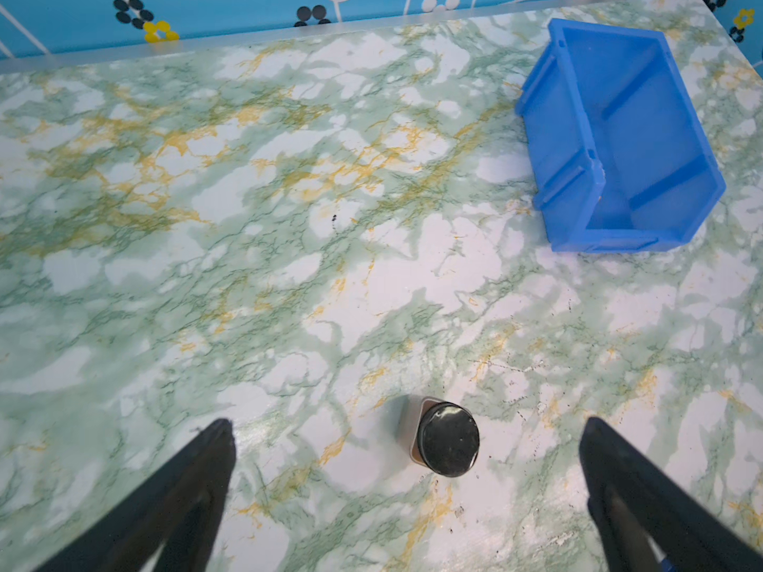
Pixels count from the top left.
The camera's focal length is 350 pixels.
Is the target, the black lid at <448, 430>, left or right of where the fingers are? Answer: right
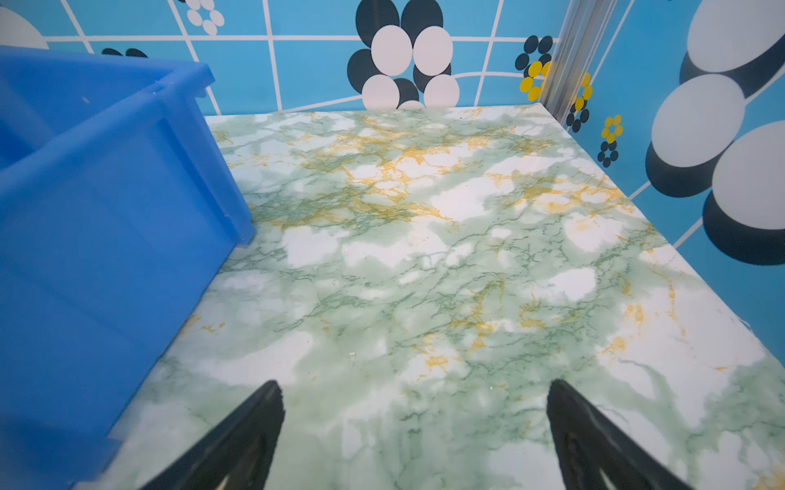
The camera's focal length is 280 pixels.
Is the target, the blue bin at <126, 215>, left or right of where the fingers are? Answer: left
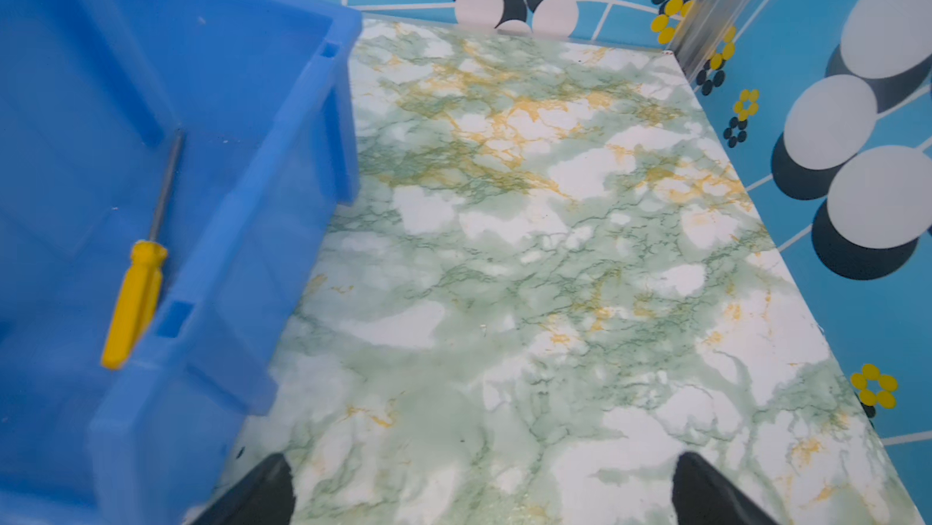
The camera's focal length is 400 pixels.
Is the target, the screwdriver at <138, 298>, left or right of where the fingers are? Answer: left
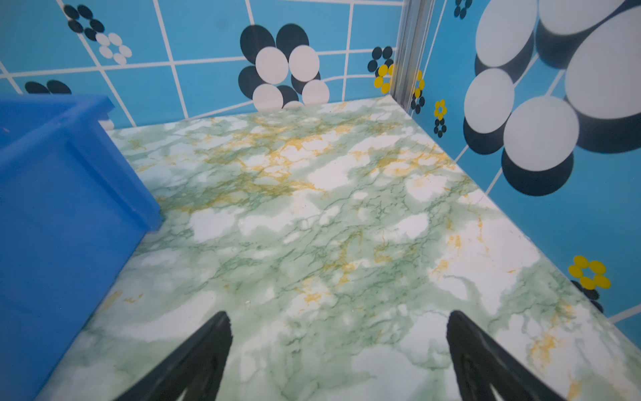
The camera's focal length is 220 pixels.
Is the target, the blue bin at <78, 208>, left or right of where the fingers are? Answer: left
